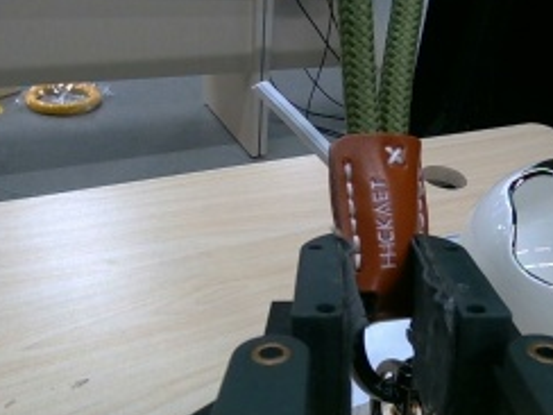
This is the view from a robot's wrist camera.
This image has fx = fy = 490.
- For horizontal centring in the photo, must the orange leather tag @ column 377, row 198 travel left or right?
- left
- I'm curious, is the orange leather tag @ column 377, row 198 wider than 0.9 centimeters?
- yes
